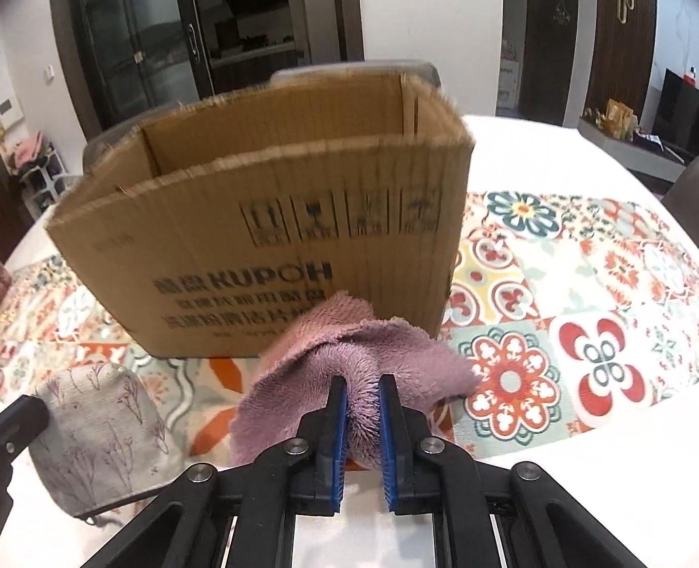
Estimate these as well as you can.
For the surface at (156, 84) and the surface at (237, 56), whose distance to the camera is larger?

That's the surface at (237, 56).

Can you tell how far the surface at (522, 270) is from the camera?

It's about 26.1 cm away.

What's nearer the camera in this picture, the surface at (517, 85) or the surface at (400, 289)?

the surface at (400, 289)

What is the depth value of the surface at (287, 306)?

The depth is 17.4 cm.

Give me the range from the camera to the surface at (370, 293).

Looks like 16.6 cm.

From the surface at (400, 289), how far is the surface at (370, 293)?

Looks like 1.6 cm.

